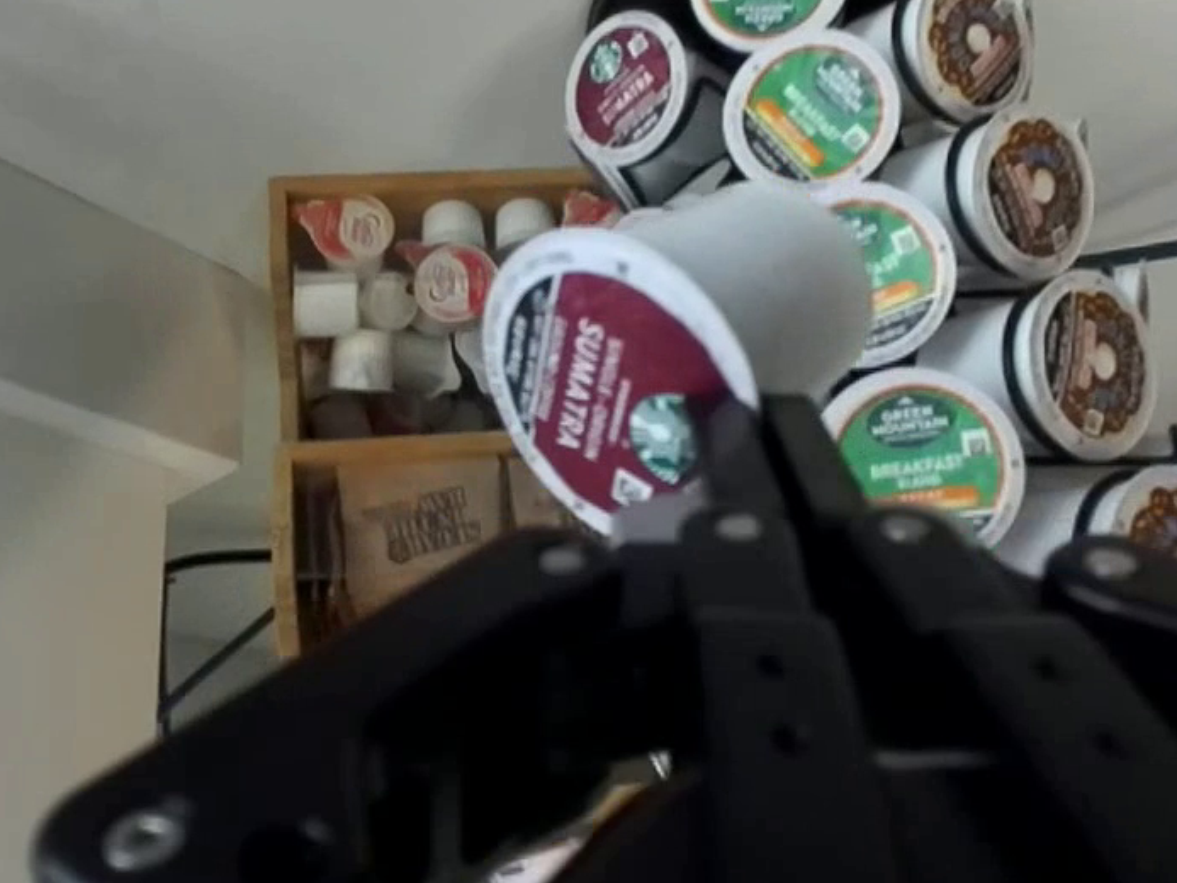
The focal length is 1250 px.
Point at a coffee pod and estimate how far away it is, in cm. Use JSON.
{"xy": [1050, 348], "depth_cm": 31.5}
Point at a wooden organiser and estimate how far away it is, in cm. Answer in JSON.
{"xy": [311, 459], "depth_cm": 47.0}
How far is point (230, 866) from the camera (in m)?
0.084
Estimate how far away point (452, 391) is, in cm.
57.8
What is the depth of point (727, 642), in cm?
10.1
